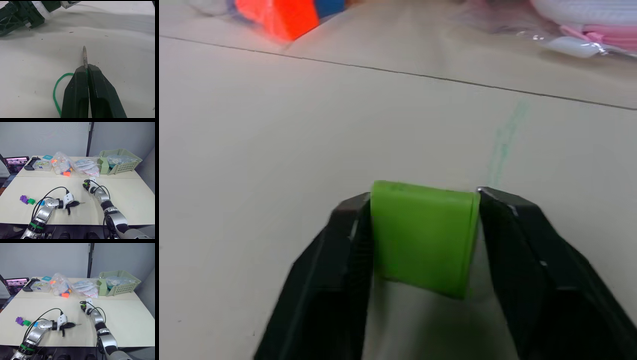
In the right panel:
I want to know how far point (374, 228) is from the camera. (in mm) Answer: Approximately 86 mm.
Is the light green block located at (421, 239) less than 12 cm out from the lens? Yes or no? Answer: yes
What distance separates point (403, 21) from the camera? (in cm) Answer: Close to 21 cm.
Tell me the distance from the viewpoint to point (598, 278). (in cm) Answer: About 6 cm from the camera.
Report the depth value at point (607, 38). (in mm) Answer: It's about 149 mm away.
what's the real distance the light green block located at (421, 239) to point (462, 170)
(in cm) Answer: It comes to 4 cm.
